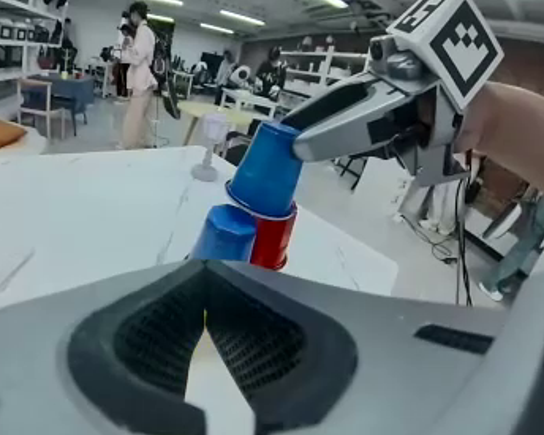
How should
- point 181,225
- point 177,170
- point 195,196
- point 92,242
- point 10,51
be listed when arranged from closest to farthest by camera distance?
point 92,242
point 181,225
point 195,196
point 177,170
point 10,51

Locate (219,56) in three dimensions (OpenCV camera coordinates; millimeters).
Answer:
(-1029, -3559, 4418)

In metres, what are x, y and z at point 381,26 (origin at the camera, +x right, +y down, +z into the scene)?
(2.220, -3.156, 3.410)

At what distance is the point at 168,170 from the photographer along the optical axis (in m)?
0.578

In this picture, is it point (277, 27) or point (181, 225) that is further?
point (277, 27)

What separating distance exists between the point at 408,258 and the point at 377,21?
12.370ft

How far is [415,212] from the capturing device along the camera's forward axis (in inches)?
123.12

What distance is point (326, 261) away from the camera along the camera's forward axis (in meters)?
0.493

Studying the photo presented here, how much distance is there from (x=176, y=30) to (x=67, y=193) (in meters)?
5.749

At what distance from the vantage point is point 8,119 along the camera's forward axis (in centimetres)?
136.0

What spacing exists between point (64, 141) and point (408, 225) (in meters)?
4.057

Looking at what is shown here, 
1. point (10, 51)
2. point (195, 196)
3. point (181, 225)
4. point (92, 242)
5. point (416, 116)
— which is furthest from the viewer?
point (10, 51)

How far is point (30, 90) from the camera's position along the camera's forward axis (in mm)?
1350

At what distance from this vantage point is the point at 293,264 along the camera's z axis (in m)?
0.454

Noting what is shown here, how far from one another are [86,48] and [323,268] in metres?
6.580

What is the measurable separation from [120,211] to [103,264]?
0.135 m

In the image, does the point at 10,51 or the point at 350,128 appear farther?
the point at 10,51

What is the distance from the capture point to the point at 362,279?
48.0 centimetres

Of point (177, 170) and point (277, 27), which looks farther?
point (277, 27)

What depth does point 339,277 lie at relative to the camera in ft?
1.520

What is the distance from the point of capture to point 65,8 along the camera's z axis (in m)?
1.704

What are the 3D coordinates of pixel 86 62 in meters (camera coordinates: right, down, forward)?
(-4.307, -3.515, 3.663)

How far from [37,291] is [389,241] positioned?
2.755 meters
